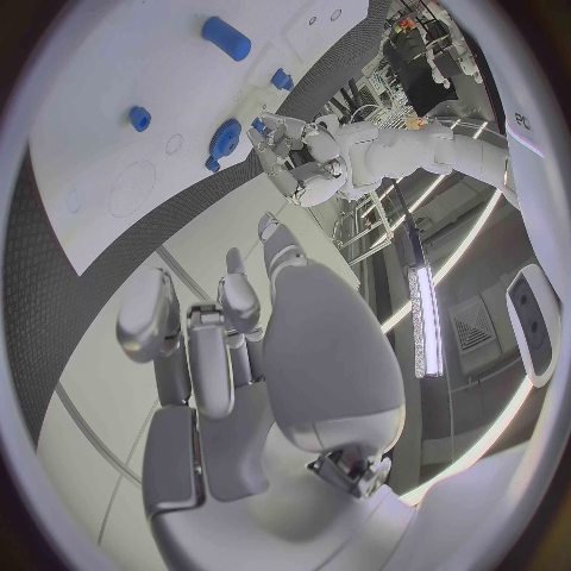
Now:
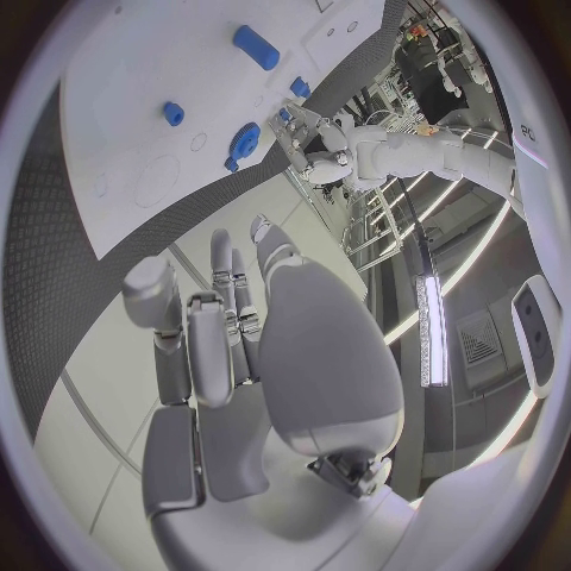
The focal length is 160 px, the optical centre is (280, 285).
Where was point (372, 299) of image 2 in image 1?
[365, 291]
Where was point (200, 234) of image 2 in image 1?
[184, 239]
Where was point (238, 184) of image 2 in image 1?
[222, 184]
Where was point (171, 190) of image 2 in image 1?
[149, 197]
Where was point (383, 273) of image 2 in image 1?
[375, 264]
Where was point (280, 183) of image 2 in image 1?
[267, 183]
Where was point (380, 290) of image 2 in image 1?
[372, 283]
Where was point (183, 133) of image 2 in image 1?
[156, 137]
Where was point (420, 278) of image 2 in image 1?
[412, 270]
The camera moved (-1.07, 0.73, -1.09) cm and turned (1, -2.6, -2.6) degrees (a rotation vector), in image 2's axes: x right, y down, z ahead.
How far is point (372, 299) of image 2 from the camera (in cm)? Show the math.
In image 1: (365, 291)
Lens distortion: too large to triangulate
Depth by eye ≈ 258.7 cm
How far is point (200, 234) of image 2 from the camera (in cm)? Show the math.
In image 1: (184, 239)
Lens distortion: too large to triangulate
Depth by eye ≈ 93.1 cm
